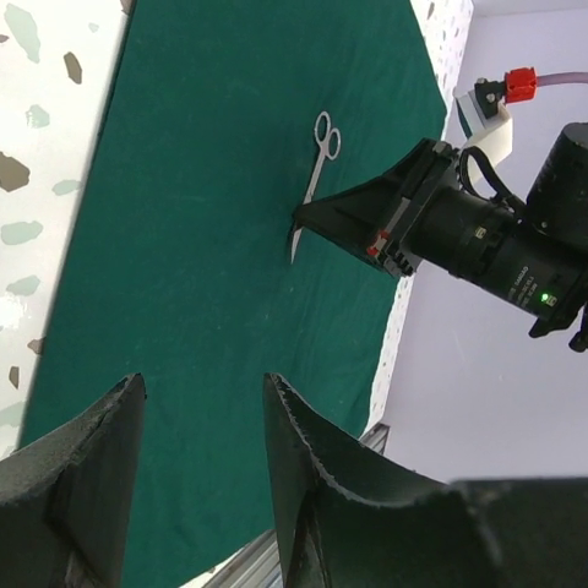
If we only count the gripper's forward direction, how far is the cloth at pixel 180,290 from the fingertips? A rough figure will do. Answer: 13 cm
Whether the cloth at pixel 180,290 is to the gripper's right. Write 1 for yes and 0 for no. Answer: 0
